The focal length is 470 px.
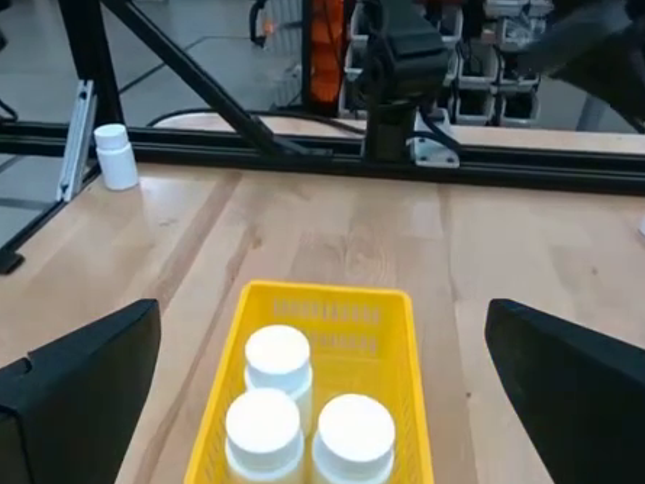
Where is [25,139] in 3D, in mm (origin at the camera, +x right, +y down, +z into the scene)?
(-422, -145, 624)

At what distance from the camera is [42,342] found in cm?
34.6

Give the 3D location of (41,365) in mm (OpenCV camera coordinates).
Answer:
(-43, 19, 68)

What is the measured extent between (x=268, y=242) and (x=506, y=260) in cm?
22.3

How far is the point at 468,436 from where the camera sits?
0.990 ft

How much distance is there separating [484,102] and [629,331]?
186.4cm

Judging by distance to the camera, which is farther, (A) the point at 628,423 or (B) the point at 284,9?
(B) the point at 284,9

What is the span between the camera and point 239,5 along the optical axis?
494.0 cm

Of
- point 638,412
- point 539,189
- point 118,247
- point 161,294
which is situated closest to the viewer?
point 638,412

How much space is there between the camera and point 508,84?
198.0cm

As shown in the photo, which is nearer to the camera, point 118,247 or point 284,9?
point 118,247

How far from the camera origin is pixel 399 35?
0.480 m

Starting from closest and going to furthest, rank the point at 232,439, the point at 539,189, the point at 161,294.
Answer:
the point at 232,439 < the point at 161,294 < the point at 539,189

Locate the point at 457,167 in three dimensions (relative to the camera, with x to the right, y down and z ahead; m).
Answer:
(0.154, -0.086, 0.559)

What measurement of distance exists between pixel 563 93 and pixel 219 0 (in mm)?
3726

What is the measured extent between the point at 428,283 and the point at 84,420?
373mm

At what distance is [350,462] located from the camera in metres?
0.210

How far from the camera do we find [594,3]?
30.8 centimetres

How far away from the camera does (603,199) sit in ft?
1.794

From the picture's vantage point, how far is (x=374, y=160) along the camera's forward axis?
57.0 centimetres

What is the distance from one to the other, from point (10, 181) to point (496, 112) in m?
2.306

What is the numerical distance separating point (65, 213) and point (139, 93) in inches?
113.89

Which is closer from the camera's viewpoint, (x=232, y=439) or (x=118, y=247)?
(x=232, y=439)
